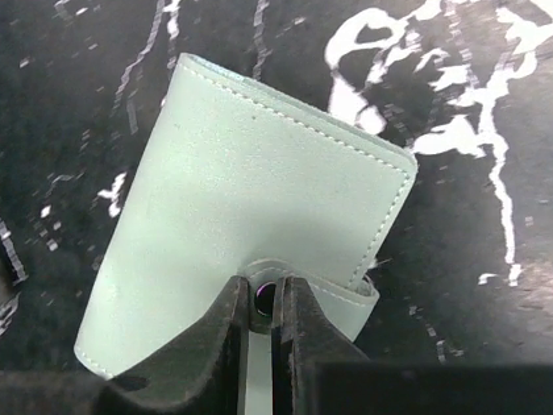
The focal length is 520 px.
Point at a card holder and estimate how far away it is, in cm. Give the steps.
Position in the image: (260, 189)
Opposite edges: (123, 206), (376, 302)
Span in the image = sqrt((376 - 123)^2 + (302 - 206)^2) = 271 px
True span: about 7.9 cm
Distance = focal length * true span / span in the image = 520 * 7.9 / 271 = 15.2 cm
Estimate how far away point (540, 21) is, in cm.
13.5
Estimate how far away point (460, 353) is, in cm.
16.4
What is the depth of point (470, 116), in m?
0.145
